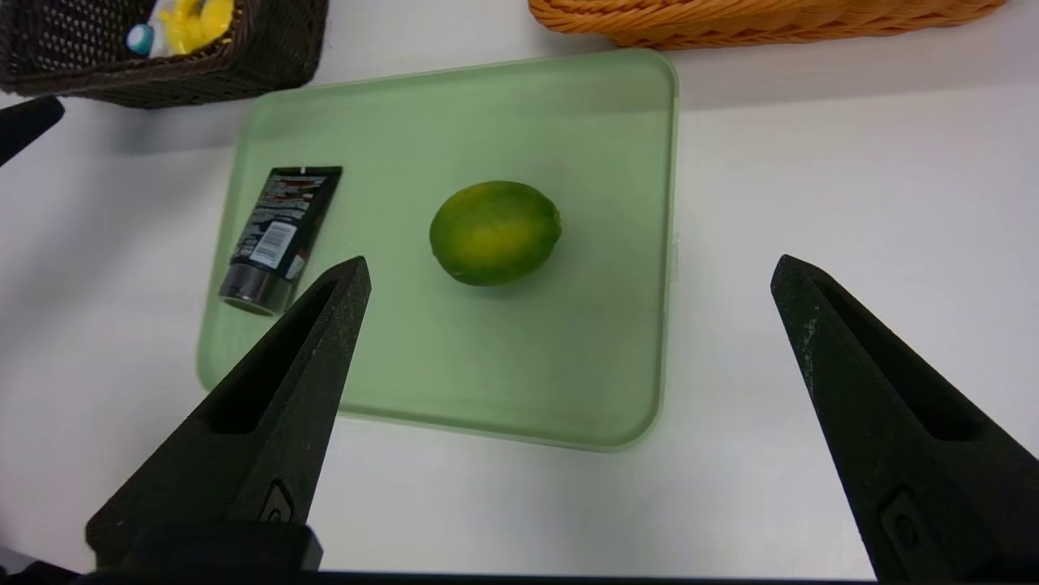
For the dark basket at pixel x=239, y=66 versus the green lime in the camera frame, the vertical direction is up.
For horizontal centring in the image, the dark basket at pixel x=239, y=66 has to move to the right.
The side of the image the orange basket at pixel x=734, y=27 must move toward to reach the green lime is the left.
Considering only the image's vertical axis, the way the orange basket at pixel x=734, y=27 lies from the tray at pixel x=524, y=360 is up.
